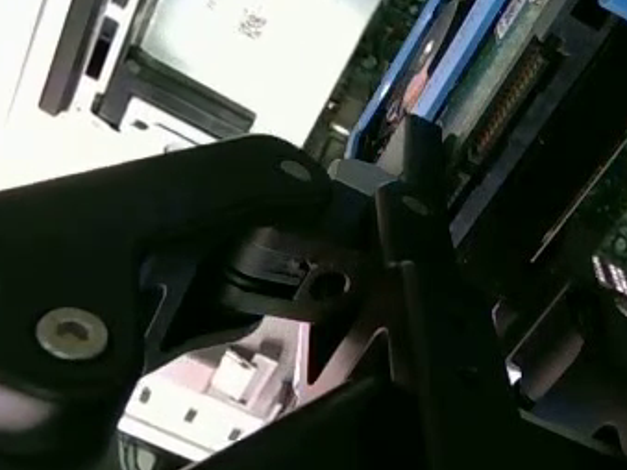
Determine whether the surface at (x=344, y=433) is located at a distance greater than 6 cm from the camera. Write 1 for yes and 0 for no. 1
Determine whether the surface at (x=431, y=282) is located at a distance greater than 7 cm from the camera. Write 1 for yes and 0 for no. 1
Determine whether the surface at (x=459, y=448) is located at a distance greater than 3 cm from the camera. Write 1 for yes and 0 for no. 1
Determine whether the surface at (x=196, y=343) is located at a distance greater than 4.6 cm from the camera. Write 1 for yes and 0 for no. 1
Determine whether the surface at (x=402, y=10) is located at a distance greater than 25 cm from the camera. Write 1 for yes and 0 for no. 1
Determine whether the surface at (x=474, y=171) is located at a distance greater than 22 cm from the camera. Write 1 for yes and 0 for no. 0
